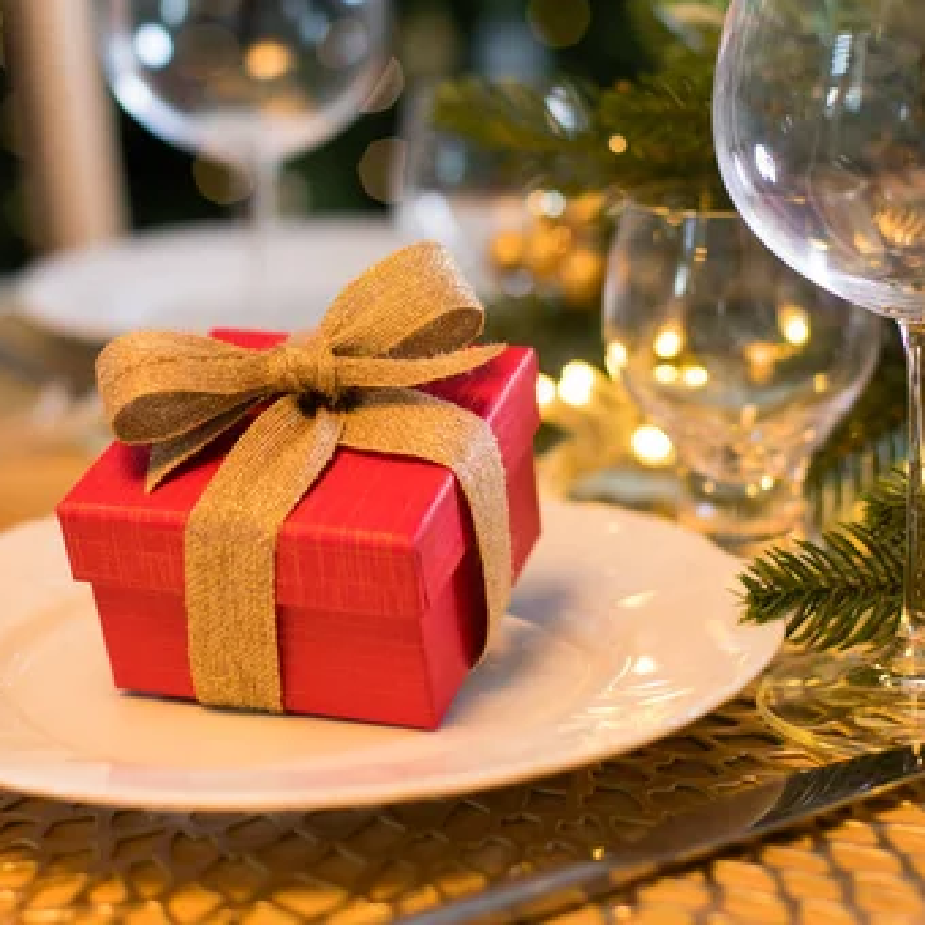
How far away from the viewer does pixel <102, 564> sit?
~0.829 m
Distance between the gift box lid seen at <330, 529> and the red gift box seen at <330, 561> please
~0.010 m
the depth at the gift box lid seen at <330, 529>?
~0.796 m
